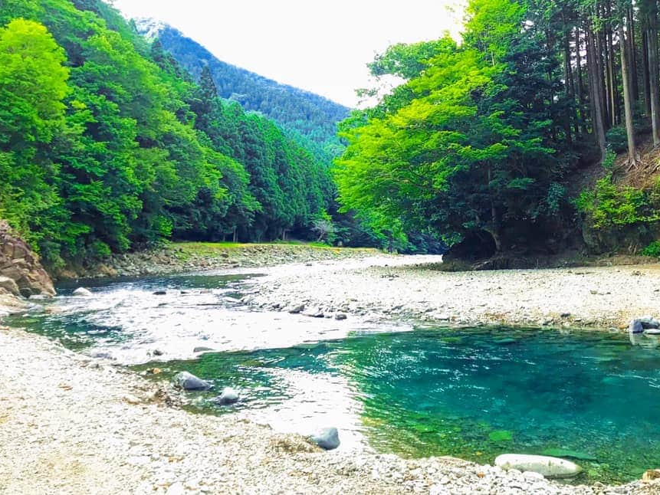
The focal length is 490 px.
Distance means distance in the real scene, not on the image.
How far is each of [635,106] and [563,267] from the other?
11803 mm

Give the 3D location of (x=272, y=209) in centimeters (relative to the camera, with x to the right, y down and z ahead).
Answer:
(-687, -454, 5871)

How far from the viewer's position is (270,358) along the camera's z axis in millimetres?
8452

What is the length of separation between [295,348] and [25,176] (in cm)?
1837

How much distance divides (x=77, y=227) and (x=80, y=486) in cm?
2473

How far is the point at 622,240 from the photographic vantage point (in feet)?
62.5

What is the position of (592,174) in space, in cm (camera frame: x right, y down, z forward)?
(1210, -337, 2225)

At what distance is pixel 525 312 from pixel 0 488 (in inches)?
403

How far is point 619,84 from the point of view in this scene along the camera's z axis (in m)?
29.1

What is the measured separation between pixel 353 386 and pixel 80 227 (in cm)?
2294

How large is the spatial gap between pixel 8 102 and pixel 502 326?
20964 mm

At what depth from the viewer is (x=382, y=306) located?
13014 mm

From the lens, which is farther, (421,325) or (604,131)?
(604,131)

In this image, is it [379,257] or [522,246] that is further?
[379,257]

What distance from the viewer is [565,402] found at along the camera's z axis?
5978 mm

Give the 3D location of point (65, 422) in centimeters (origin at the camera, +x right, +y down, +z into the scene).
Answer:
(-264, 175, 494)

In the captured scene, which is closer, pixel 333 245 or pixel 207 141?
pixel 207 141

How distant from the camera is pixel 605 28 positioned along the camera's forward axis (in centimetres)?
2415

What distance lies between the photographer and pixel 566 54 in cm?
2620

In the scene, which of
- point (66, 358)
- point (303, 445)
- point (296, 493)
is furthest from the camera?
point (66, 358)

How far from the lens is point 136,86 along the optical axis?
1332 inches

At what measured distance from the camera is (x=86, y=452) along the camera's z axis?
164 inches

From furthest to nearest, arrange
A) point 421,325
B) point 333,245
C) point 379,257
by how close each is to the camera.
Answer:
point 333,245
point 379,257
point 421,325
